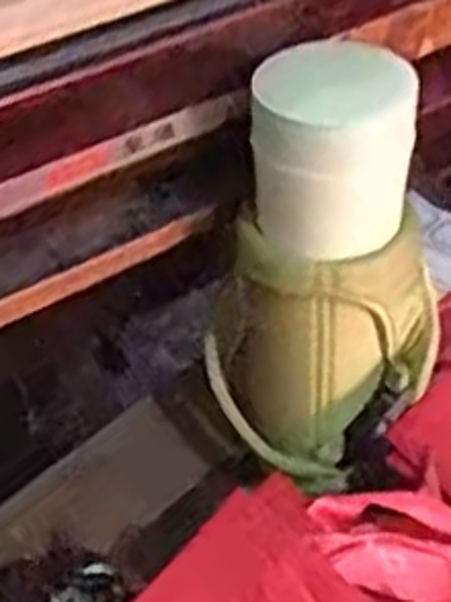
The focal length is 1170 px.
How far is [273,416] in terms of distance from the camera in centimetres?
57.2

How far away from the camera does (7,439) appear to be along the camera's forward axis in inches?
41.10

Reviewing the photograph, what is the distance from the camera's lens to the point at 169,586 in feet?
1.500

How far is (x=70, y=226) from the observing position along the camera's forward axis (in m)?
0.504

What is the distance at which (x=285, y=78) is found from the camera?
486 millimetres

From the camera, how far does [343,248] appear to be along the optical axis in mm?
518

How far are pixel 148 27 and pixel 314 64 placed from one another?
0.068 metres

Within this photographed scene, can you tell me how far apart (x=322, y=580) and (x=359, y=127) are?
183mm

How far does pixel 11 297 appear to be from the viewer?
0.507m

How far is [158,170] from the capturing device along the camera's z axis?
1.707ft

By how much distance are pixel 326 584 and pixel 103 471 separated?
224mm

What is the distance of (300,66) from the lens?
49.2 cm

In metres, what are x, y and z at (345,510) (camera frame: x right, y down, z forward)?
(0.051, 0.089, 0.492)

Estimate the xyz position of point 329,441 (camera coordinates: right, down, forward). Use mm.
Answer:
(51, 69, 574)

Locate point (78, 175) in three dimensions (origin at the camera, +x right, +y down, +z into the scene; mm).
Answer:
(-60, -51, 488)
